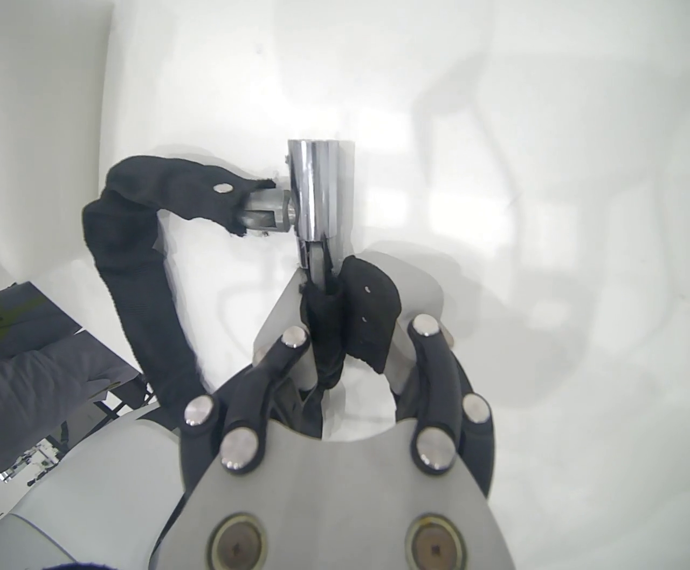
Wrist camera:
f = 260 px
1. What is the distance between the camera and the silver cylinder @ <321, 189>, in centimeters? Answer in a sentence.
The range from the camera to the silver cylinder @ <321, 189> is 8.8 centimeters.
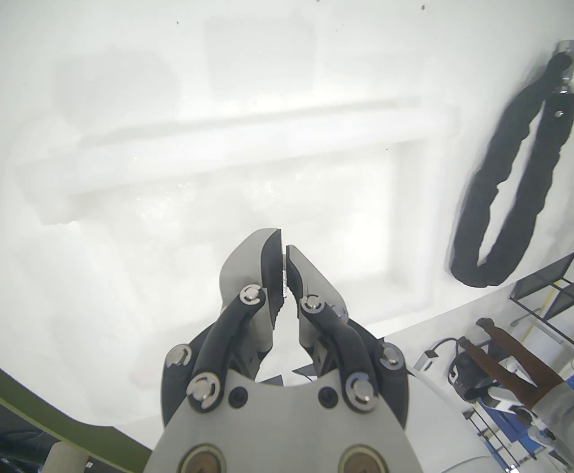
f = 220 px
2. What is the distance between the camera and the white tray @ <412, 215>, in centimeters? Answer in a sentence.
The range from the camera to the white tray @ <412, 215> is 21.1 centimeters.
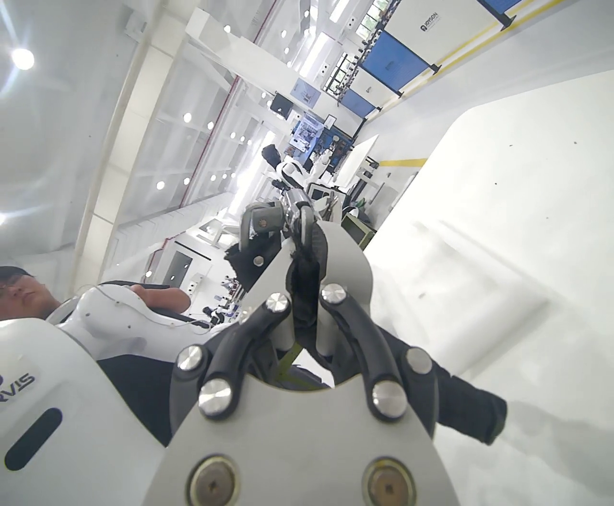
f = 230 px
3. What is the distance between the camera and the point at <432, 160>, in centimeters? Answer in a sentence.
The range from the camera to the point at <432, 160> is 57.5 centimeters.
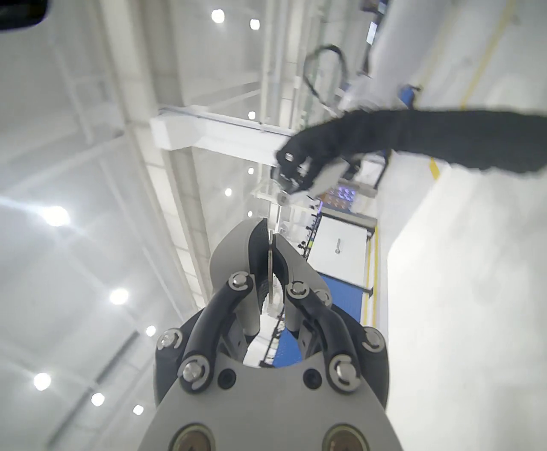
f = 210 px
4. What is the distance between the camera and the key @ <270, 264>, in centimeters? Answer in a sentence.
The range from the camera to the key @ <270, 264> is 12.0 centimeters.
